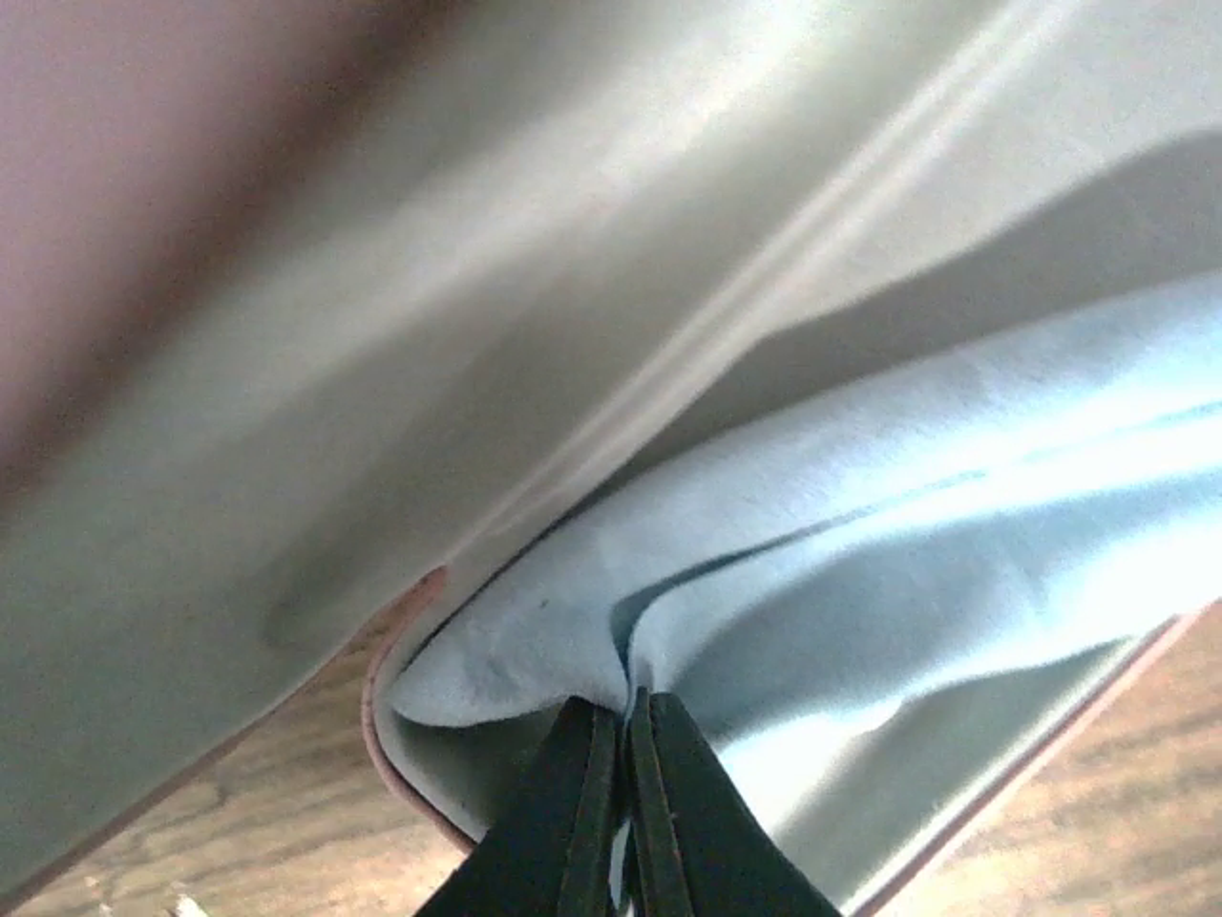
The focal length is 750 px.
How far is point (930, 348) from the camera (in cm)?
9.5
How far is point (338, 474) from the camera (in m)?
0.08
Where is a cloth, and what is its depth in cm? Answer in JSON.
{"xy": [999, 505], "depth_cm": 9.4}
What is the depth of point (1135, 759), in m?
0.11
